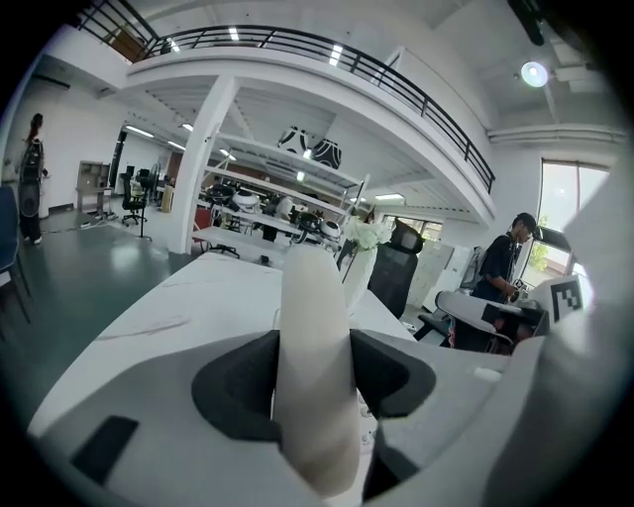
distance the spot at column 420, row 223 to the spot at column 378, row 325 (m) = 4.99
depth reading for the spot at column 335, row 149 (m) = 1.60
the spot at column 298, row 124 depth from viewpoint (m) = 2.27
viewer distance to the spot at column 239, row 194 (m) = 1.57
